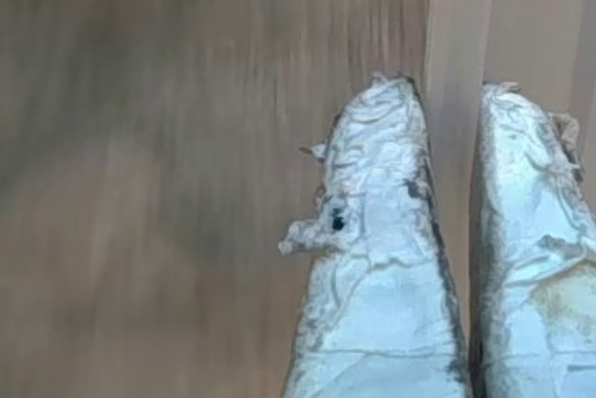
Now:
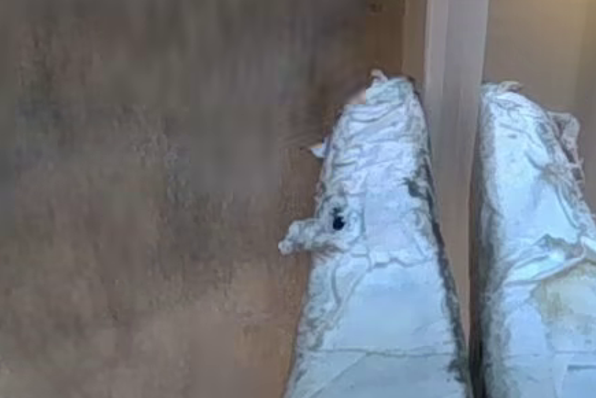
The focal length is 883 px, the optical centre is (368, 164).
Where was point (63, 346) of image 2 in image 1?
out of view
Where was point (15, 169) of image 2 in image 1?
out of view
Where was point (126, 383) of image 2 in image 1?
out of view
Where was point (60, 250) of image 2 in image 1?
out of view
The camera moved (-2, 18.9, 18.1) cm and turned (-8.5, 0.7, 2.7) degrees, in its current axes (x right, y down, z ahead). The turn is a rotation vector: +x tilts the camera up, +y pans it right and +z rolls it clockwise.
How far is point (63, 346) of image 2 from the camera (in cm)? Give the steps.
In image 1: out of view, so can't triangulate
Estimated depth ≈ 29.3 cm
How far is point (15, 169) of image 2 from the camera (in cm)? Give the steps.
In image 1: out of view, so can't triangulate
Estimated depth ≈ 24.7 cm
